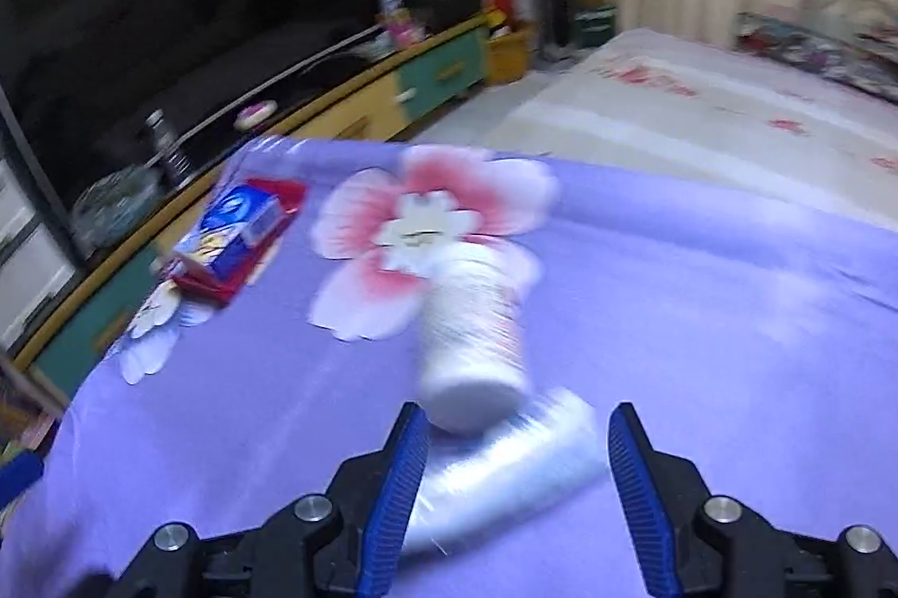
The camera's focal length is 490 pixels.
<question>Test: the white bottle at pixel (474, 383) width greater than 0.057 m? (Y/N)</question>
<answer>N.</answer>
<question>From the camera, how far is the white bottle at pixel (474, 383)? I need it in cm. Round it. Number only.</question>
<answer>19</answer>
